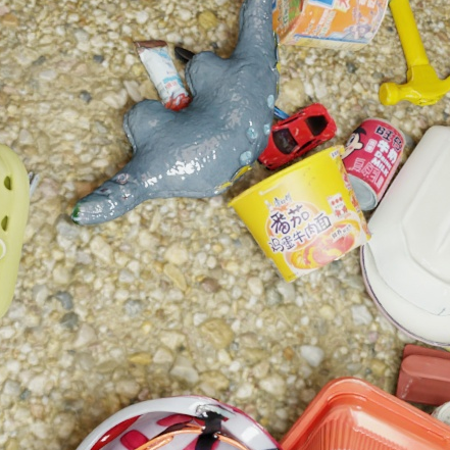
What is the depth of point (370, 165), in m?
1.067
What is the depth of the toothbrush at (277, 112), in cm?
111.2
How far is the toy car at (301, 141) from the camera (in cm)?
109.6
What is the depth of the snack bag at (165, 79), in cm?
107.6
